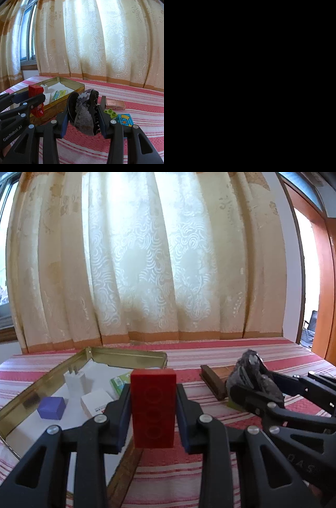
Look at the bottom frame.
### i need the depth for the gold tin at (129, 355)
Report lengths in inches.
The z-distance from the camera to the gold tin at (129, 355) is 13.3 in.

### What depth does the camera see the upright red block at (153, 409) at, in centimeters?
Seen from the camera, the upright red block at (153, 409) lies at a depth of 10.3 cm.

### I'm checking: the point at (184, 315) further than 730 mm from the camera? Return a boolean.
False

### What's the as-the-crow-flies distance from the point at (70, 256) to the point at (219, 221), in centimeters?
The Euclidean distance from the point at (70, 256) to the point at (219, 221) measures 48.6 cm.

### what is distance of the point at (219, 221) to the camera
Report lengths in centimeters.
Relative to the camera, the point at (219, 221) sits at a depth of 40.8 cm.

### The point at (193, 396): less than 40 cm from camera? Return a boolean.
True

